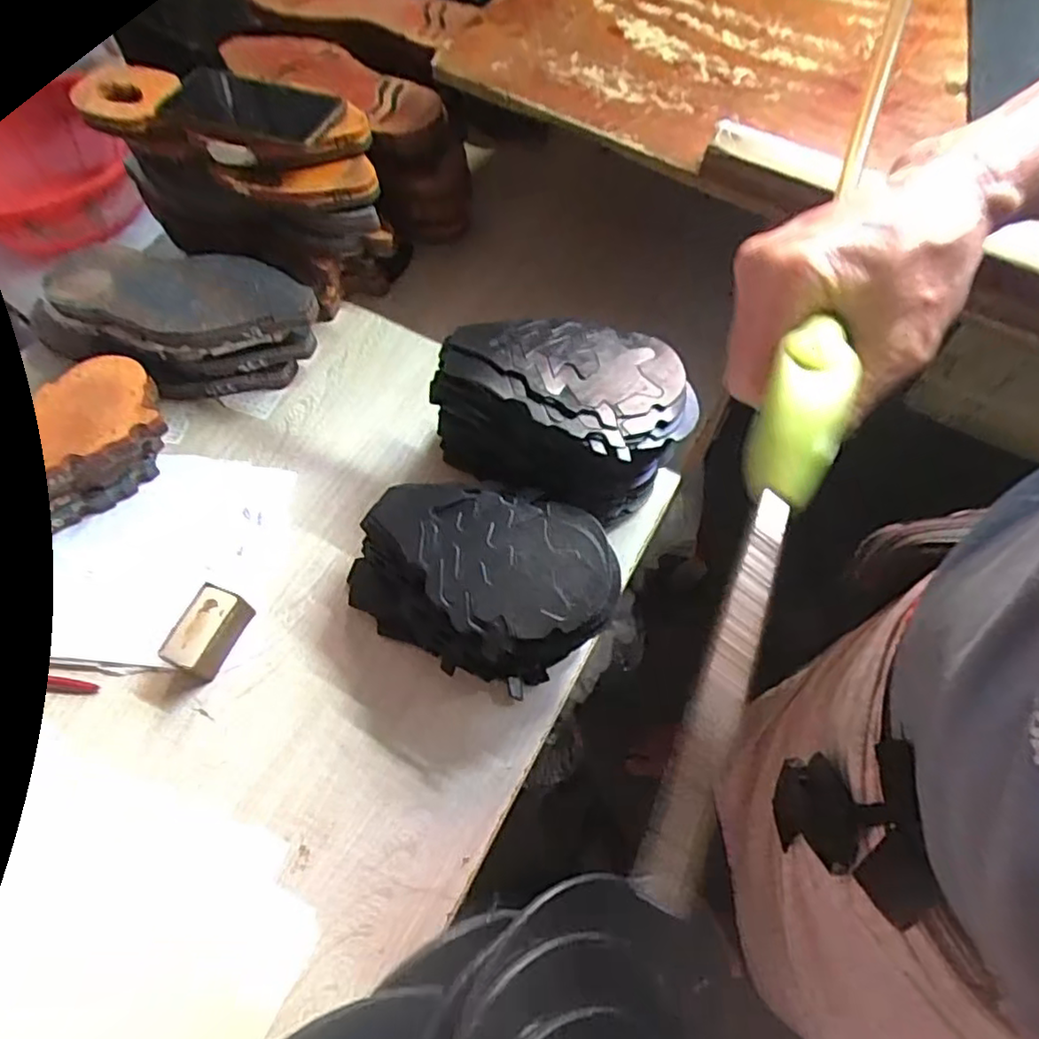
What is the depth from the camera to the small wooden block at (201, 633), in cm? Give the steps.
Edges: (233, 592), (180, 672)
Physical size across the line of sight ≈ 7.8 cm
Size in the image = √((233 − 180)² + (672 − 592)²) = 96 px
Focal length ≈ 660 px
Distance = focal length × physical size ÷ size in the image = 660 × 7.8 ÷ 96 = 53.6 cm
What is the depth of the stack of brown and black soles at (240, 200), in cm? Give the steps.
Edges: (70, 90), (409, 258)
Physical size across the line of sight ≈ 40.0 cm
Size in the image = √((409 − 70)² + (258 − 90)²) = 378 px
Distance = focal length × physical size ÷ size in the image = 660 × 40.0 ÷ 378 = 69.8 cm
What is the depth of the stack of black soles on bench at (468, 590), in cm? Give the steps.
Edges: (360, 524), (615, 609)
Physical size across the line of sight ≈ 20.6 cm
Size in the image = √((615 − 360)² + (609 − 524)²) = 269 px
Distance = focal length × physical size ÷ size in the image = 660 × 20.6 ÷ 269 = 50.5 cm
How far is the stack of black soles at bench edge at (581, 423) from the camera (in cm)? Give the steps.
Edges: (430, 401), (698, 401)
Physical size across the line of sight ≈ 22.5 cm
Size in the image = 698 − 430 = 268 px
Distance = focal length × physical size ÷ size in the image = 660 × 22.5 ÷ 268 = 55.4 cm
